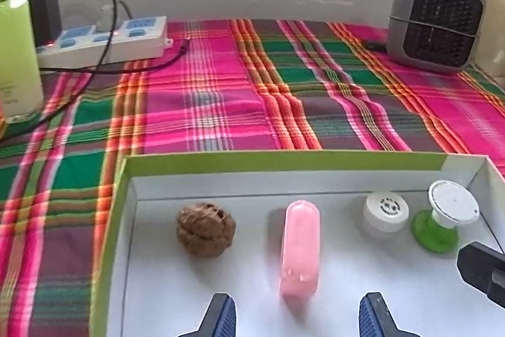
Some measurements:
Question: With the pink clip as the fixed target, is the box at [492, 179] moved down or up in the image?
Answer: Down

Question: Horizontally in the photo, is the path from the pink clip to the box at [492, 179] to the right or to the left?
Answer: Right

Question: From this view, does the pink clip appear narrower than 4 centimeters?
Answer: Yes

